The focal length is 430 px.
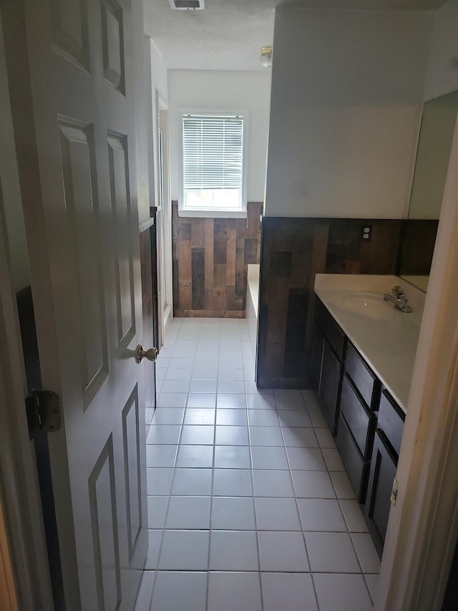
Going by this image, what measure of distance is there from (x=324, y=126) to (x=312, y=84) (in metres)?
0.26

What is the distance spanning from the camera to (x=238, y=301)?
187 inches

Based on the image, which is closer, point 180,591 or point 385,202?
point 180,591

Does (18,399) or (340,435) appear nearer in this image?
(18,399)

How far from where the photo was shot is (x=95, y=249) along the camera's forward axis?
3.42 ft

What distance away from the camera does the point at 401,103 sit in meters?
2.70

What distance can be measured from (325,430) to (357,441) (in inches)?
27.2

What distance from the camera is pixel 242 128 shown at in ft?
14.1

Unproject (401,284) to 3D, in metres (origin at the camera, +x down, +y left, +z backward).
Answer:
(-0.14, -1.16, -2.88)

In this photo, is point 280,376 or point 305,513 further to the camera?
point 280,376

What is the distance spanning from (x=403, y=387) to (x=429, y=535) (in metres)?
0.66

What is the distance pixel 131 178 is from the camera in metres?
1.33

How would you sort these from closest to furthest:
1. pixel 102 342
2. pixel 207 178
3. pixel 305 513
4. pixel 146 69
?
pixel 102 342, pixel 305 513, pixel 146 69, pixel 207 178

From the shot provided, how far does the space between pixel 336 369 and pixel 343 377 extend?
0.39 ft

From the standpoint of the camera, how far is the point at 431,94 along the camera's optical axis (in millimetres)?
2594

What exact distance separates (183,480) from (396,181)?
229 cm

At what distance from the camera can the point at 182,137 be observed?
4.29 metres

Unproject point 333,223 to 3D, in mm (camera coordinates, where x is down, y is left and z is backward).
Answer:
(-551, -708, -2896)

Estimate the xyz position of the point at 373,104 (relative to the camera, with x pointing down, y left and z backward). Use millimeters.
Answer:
(-1267, -912, -2713)

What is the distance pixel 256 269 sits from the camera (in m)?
4.62

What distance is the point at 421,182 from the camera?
2705mm

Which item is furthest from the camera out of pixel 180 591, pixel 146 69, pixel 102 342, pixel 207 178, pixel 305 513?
pixel 207 178

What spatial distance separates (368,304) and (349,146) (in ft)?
3.39
